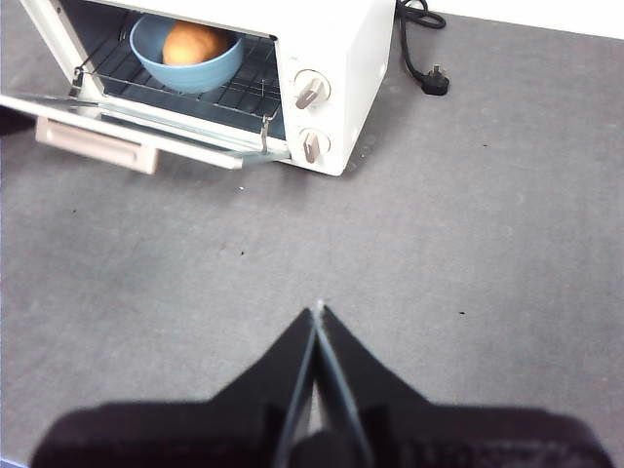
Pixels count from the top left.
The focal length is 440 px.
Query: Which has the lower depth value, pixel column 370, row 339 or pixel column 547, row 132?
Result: Looks like pixel column 370, row 339.
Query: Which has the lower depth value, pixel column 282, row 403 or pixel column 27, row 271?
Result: Looks like pixel column 282, row 403.
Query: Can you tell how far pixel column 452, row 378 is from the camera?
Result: I'd say 42.6 cm.
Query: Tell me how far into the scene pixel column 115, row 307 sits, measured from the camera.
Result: That's 46.8 cm.
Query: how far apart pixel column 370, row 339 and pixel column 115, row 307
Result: About 27.1 cm.
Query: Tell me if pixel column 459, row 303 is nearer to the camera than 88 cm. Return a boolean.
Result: True
